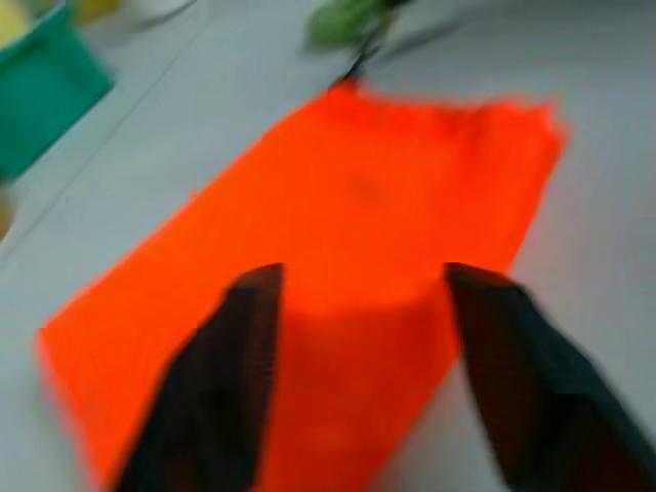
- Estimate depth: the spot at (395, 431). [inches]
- 3.8 in
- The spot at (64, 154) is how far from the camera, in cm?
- 34.6 cm
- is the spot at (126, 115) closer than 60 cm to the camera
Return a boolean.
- true
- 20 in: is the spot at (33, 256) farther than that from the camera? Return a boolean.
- false
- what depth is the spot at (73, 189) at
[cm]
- 30.0 cm
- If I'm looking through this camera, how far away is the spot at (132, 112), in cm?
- 34.7 cm
